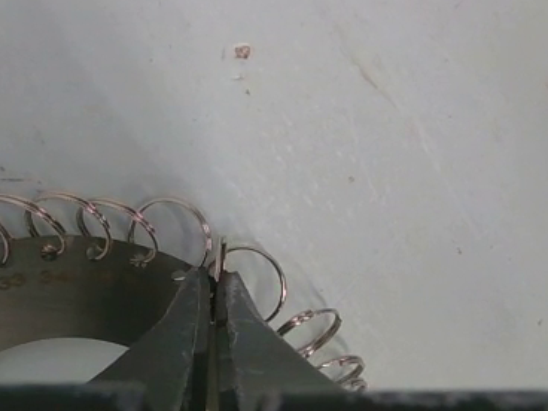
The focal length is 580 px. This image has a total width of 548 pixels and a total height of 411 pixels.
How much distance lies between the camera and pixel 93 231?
5.99 inches

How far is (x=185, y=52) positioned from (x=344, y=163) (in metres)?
0.054

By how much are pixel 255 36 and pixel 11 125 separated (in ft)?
0.227

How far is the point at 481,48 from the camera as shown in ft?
0.581

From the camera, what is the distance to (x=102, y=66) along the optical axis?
150 millimetres

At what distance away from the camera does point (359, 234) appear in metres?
0.171

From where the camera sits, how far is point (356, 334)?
17.3 cm

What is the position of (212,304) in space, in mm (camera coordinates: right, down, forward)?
(-14, 22, 126)

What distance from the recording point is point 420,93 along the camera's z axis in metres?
0.173

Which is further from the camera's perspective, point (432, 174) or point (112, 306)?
point (432, 174)

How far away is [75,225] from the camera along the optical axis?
0.151m

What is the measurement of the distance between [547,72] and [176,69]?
0.366 ft

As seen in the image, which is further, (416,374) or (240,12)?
(416,374)

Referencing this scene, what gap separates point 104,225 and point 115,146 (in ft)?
0.069

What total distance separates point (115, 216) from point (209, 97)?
0.041 meters

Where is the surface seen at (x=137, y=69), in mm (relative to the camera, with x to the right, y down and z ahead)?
(-36, -36, 152)

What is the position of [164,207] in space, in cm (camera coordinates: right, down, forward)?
(-3.0, 0.1, 15.6)

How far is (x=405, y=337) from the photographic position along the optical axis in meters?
0.177

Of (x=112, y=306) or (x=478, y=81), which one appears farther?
(x=478, y=81)

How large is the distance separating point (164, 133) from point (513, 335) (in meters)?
0.123

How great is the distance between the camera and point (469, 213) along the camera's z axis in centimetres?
18.0
